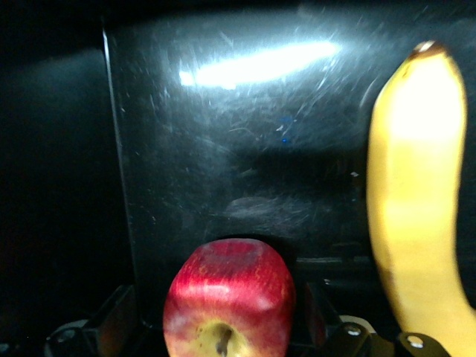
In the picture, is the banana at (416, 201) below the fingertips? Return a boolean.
False.
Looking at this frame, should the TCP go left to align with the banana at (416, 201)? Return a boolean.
false
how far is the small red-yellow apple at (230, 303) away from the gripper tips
1.6 inches in a straight line.
